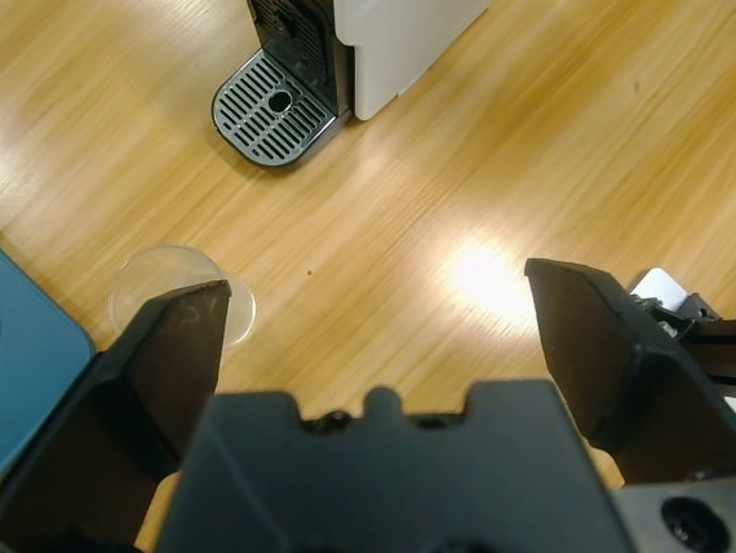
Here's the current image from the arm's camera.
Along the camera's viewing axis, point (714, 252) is 34.9 cm out.
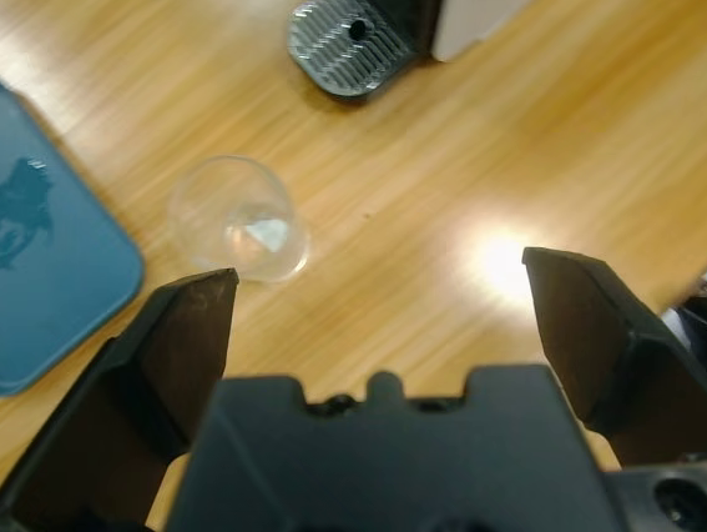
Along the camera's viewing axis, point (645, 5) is 32.3 cm out.
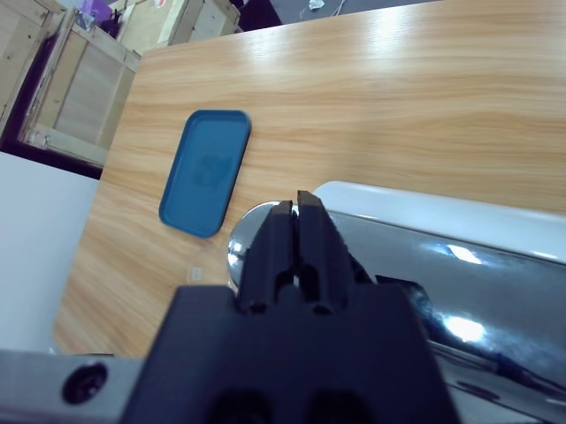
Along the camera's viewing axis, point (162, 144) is 57.0 cm out.
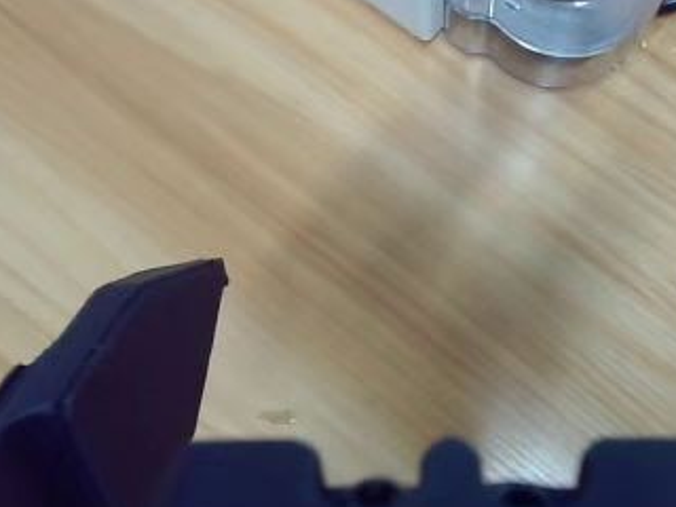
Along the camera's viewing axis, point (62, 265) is 26.7 cm out.
